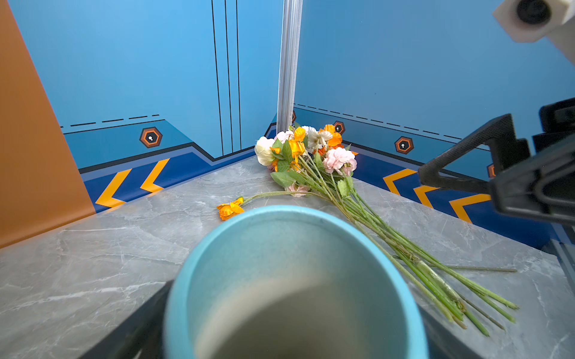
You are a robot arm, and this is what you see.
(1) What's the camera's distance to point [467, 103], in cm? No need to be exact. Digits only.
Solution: 45
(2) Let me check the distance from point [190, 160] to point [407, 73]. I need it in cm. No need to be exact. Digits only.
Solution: 60
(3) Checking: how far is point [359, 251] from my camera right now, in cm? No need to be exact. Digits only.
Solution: 8
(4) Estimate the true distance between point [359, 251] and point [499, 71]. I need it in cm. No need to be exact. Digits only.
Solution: 58
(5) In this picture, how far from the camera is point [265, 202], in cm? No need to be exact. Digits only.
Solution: 47
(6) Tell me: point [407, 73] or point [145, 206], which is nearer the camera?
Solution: point [145, 206]
